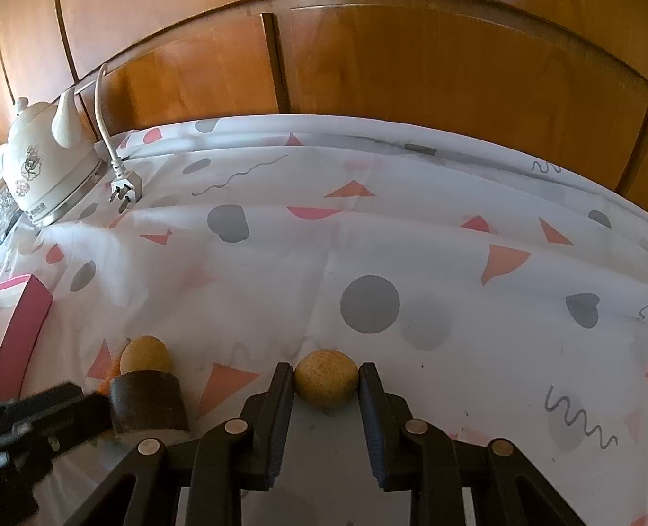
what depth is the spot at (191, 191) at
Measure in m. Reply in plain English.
The spot at (191, 191) has a depth from the camera of 0.233 m.
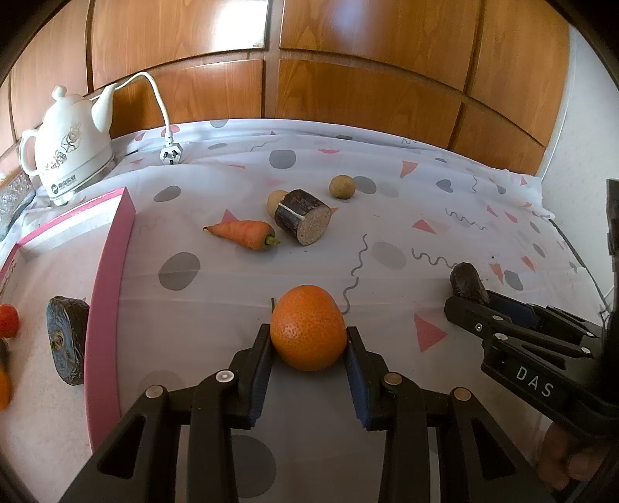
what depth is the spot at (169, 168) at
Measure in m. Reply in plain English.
The spot at (169, 168) has a depth from the camera of 0.213 m.
